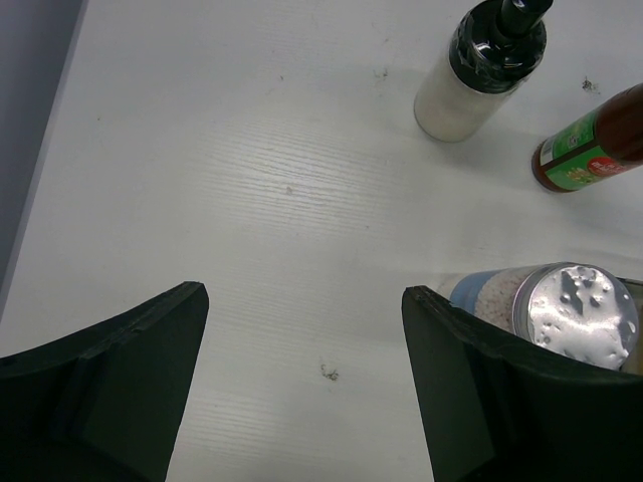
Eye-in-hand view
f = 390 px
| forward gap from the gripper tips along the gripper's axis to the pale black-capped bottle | 16.9 cm. |
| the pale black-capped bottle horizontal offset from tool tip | 11.6 cm to the right. |
